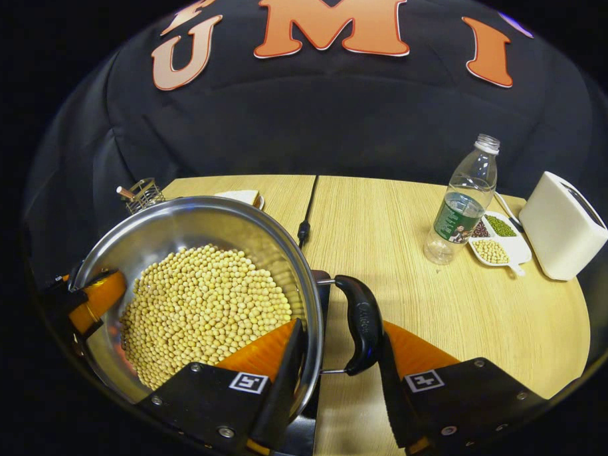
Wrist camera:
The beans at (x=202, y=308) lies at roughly 0.17 metres from the camera.
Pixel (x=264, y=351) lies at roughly 0.09 metres from the camera.
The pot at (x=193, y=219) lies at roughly 0.20 metres from the camera.
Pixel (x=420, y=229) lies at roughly 0.34 metres from the camera.
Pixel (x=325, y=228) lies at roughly 0.36 metres from the camera.
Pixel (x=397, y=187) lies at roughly 0.46 metres from the camera.
